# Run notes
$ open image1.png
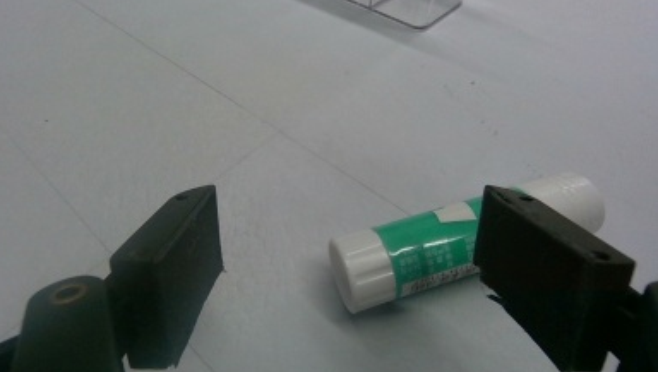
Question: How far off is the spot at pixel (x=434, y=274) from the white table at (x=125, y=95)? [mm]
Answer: 188mm.

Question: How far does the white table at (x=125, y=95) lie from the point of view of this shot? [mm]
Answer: 205mm.

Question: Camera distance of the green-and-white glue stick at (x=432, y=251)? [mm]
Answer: 122mm.

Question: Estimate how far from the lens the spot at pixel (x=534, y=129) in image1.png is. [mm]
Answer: 194mm.

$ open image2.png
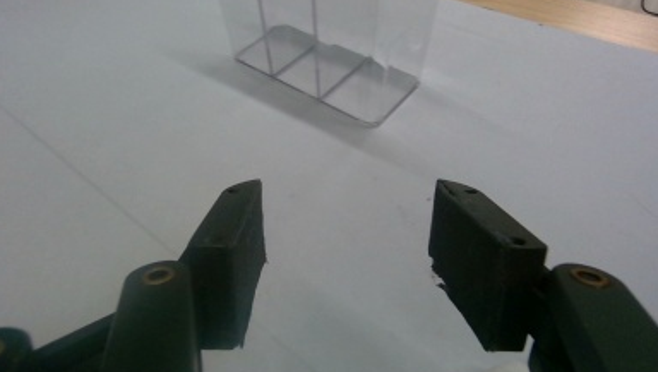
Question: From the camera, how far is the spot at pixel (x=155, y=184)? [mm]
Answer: 206mm.

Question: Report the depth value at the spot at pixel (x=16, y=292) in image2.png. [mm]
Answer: 170mm.

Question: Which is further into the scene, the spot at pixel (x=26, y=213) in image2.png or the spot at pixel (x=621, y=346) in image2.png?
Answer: The spot at pixel (x=26, y=213) in image2.png.

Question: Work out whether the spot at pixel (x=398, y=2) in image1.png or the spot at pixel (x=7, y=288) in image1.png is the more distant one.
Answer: The spot at pixel (x=398, y=2) in image1.png.

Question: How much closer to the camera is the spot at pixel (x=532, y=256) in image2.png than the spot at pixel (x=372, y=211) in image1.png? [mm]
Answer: 90mm.

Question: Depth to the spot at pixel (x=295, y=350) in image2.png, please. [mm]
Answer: 153mm.

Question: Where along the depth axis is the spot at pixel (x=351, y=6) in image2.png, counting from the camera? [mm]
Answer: 181mm.

